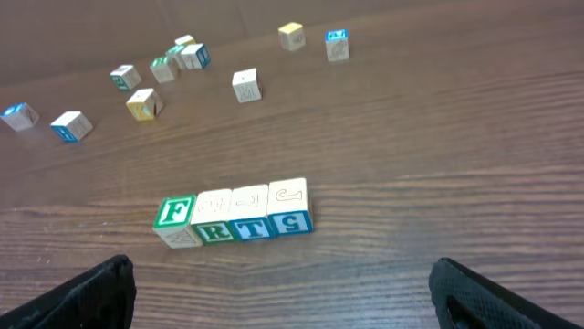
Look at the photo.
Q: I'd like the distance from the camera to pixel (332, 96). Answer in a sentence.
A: The depth of pixel (332, 96) is 35.2 centimetres.
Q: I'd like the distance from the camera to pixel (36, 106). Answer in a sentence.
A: The depth of pixel (36, 106) is 54.6 centimetres.
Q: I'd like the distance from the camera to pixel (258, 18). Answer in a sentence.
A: The depth of pixel (258, 18) is 53.2 centimetres.
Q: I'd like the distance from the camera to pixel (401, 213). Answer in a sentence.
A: The depth of pixel (401, 213) is 22.2 centimetres.
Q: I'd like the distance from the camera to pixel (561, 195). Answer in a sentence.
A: The depth of pixel (561, 195) is 20.4 centimetres.
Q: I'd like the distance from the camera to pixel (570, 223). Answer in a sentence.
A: The depth of pixel (570, 223) is 18.9 centimetres.
